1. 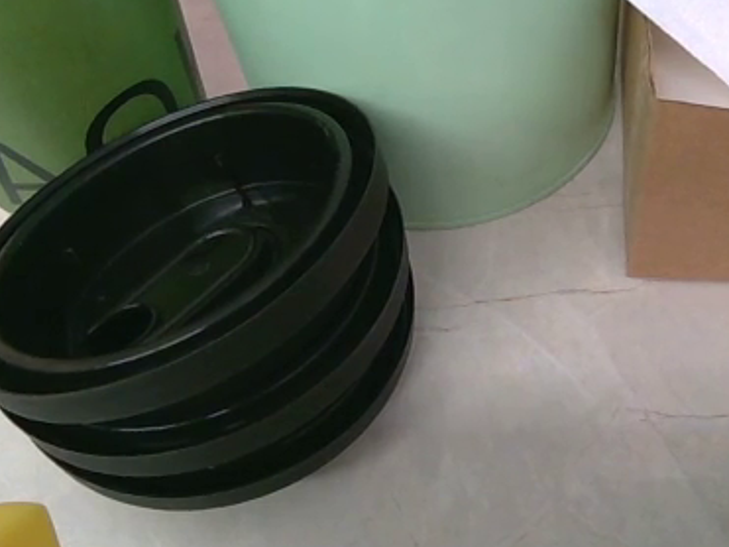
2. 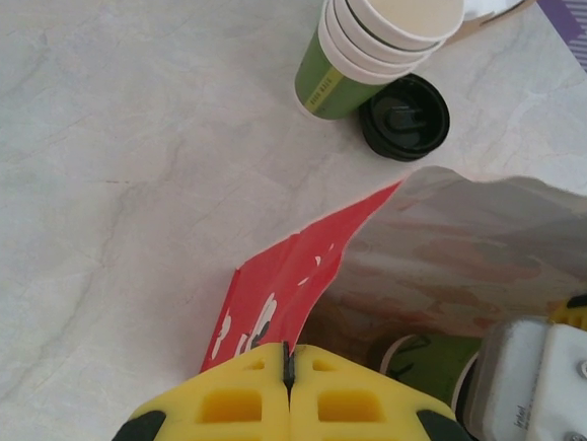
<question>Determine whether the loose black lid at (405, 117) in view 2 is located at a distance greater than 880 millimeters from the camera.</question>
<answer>no</answer>
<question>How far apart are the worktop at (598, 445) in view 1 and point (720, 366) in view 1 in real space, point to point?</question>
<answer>34 millimeters</answer>
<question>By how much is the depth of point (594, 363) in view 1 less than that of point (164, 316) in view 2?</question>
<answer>140 millimeters</answer>
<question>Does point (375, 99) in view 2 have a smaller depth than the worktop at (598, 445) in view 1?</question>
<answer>no</answer>
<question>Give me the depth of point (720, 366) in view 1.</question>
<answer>168 millimeters</answer>
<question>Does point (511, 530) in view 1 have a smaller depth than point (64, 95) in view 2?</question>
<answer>yes</answer>
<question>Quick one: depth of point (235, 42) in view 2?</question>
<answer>385 millimeters</answer>
